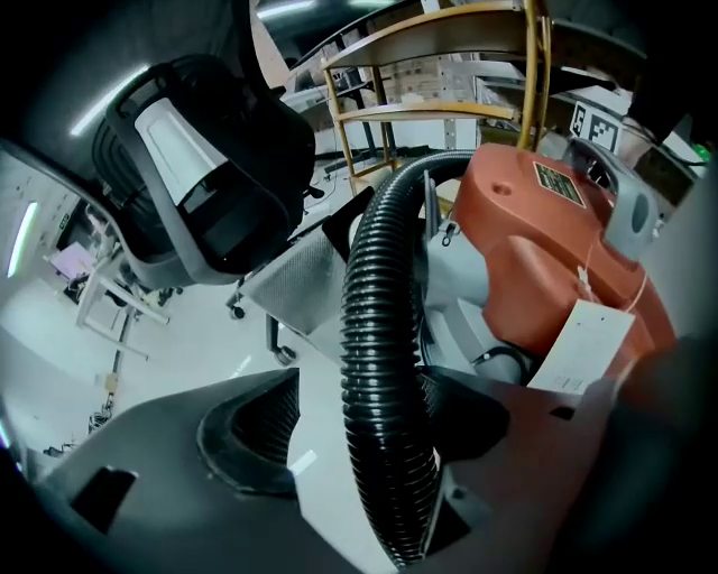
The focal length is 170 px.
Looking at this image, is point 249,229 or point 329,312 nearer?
point 329,312

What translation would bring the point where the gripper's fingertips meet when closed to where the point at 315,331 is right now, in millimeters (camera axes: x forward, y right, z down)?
(96, -64, 3)

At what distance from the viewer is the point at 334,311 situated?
0.198 m

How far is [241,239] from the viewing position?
0.273m

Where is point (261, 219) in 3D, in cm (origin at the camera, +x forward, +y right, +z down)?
(27.9, -18.3, -12.6)

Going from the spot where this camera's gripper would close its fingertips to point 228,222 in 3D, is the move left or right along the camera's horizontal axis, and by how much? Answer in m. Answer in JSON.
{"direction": "left", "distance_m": 0.236}

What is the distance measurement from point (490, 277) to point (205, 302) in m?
1.380

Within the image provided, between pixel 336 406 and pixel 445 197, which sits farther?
pixel 445 197

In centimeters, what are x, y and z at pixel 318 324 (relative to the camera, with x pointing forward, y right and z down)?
(20.1, -5.2, 4.6)

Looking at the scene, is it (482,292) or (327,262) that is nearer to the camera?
(482,292)

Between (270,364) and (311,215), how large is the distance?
864 mm

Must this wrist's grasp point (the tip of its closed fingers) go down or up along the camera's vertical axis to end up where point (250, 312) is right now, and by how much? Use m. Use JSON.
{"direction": "down", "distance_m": 0.067}

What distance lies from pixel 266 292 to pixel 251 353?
61.8cm

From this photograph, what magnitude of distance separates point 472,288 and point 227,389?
0.549ft

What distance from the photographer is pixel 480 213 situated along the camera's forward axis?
0.083 metres

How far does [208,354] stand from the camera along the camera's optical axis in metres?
0.651

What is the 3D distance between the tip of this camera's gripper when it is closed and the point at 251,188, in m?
0.315

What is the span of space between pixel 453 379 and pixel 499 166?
147mm

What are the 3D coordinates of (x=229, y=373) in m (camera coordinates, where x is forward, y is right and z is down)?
(0.564, -0.552, 0.368)

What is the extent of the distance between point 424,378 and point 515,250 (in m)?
0.097

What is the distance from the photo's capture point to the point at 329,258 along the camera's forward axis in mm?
162

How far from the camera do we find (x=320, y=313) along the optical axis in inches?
7.58

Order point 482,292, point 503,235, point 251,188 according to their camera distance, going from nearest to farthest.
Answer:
point 503,235 → point 482,292 → point 251,188

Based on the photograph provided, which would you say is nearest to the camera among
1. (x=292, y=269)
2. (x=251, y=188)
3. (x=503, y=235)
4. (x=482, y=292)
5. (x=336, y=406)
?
(x=503, y=235)

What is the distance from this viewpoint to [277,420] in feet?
0.296

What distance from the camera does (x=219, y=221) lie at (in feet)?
0.747

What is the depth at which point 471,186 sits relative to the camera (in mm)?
85
